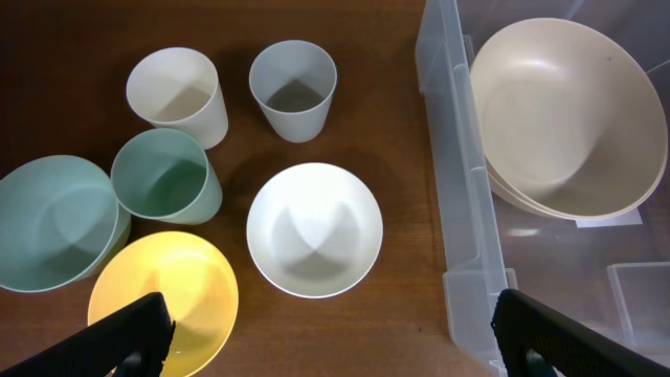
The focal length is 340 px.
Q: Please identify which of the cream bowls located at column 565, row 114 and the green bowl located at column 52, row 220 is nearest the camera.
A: the green bowl
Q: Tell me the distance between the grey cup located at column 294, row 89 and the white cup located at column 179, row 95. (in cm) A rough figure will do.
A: roughly 12 centimeters
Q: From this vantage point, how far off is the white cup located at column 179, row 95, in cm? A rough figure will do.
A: roughly 35 centimeters
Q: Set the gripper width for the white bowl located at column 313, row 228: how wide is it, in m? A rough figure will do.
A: roughly 0.12 meters
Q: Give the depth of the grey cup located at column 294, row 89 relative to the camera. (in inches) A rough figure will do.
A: roughly 14 inches
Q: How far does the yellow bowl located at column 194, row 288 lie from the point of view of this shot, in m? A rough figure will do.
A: roughly 0.32 meters
